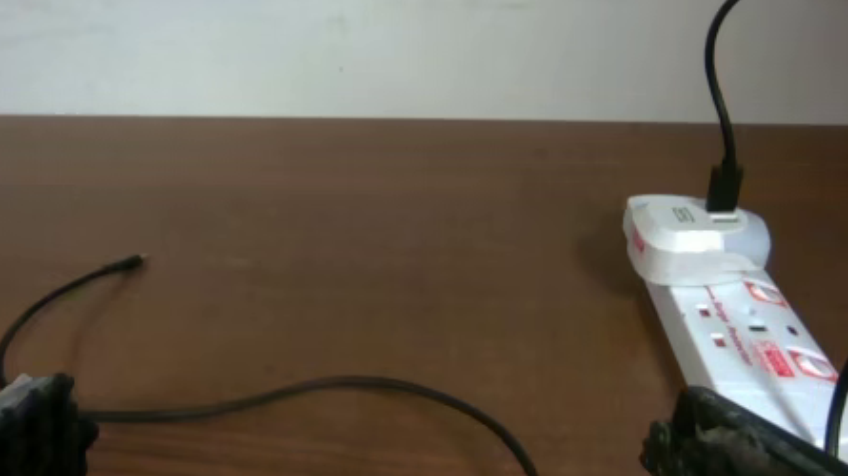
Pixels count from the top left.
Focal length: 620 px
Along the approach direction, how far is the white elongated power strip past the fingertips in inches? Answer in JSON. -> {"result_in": 6.6}
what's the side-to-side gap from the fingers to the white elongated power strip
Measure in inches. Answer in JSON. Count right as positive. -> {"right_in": 7.1}
